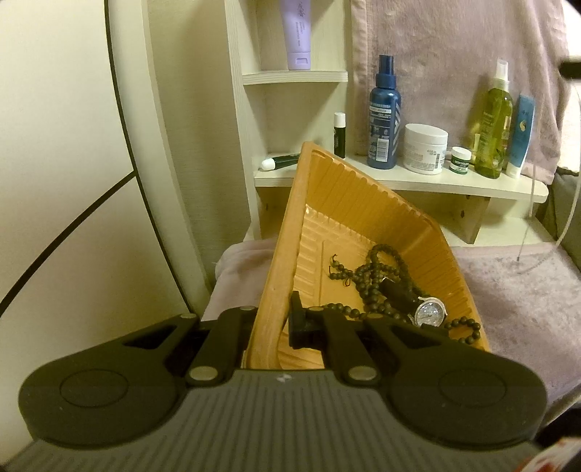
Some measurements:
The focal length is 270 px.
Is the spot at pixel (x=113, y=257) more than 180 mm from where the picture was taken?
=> yep
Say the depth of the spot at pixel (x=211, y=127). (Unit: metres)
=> The depth is 0.403 m.
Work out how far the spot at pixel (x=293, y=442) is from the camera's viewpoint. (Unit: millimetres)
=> About 38 mm.
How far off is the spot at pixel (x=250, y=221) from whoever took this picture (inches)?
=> The spot at pixel (x=250, y=221) sits about 20.0 in away.
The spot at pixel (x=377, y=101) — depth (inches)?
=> Its depth is about 11.5 in.
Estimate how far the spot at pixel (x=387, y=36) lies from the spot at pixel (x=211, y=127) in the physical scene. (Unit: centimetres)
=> About 30.2 cm.
